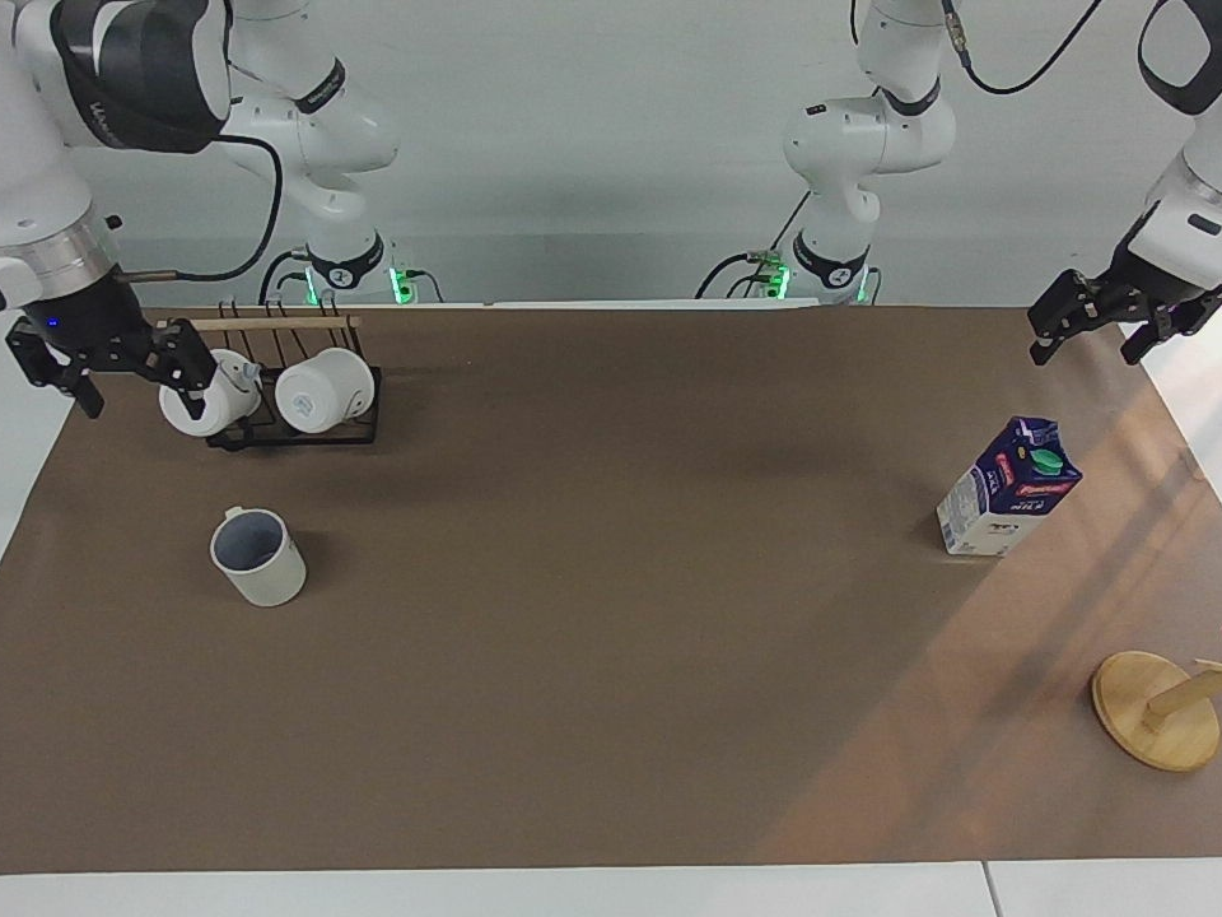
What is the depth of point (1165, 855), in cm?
80.3
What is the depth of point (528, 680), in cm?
89.3
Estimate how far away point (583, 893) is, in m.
0.77
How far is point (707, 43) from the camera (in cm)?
153.8
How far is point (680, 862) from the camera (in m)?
0.79
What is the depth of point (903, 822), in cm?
81.0
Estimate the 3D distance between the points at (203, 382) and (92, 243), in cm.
14.4
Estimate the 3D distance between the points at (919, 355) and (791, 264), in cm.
28.9
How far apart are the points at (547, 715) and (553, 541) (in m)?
0.22
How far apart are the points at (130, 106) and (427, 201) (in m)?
1.33
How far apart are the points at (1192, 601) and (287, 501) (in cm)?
115.4
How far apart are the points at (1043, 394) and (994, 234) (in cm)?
96.9
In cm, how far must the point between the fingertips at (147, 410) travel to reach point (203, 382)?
8.8
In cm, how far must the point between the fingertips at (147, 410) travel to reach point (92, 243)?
19.8
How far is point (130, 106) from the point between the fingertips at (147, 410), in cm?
28.6
